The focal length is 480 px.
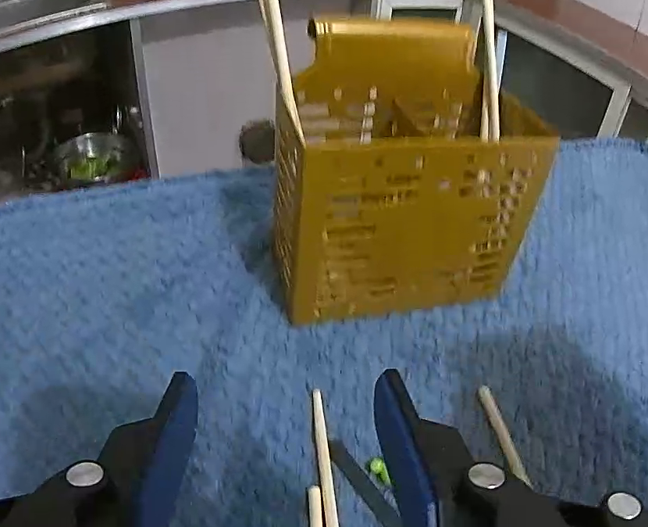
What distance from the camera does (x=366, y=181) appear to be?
23.5 cm

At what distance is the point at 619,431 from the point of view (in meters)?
0.26

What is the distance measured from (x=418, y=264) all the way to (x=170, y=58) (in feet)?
2.92

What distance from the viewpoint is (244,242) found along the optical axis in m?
0.35

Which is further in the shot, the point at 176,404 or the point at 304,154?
the point at 304,154

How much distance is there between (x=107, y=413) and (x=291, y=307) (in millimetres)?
128

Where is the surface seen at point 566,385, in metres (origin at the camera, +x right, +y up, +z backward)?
(0.162, -0.079, -0.284)

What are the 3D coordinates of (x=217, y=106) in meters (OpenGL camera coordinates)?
(-0.256, 0.384, -1.116)

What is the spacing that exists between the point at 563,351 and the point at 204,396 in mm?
239

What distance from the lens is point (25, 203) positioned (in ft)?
1.16

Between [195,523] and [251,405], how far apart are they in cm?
7.4

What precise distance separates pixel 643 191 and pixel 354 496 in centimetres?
47.3

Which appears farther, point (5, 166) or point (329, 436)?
point (5, 166)

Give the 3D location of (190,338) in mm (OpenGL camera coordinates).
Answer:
(-82, -46, -285)

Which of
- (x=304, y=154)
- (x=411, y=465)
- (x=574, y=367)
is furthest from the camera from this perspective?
(x=574, y=367)

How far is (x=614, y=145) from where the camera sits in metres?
0.52

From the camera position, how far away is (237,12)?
0.96 meters

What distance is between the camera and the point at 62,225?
34.5cm

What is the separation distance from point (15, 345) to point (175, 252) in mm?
133

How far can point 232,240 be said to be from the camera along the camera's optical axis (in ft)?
1.14

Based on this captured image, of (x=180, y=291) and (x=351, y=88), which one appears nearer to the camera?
(x=351, y=88)

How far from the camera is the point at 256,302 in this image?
310mm

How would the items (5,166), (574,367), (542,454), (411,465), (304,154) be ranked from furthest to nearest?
(5,166) → (574,367) → (542,454) → (304,154) → (411,465)
